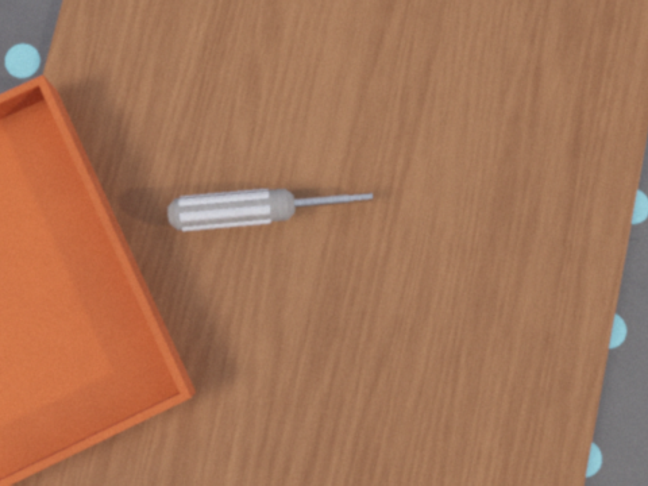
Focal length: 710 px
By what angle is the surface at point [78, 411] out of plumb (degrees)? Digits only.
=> 90
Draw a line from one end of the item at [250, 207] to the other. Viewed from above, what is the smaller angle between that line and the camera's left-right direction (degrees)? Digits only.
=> 6
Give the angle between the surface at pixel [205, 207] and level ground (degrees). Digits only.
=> 8
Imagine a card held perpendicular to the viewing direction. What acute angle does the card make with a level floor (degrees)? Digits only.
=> 7
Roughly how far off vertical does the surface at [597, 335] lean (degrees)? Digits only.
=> 90
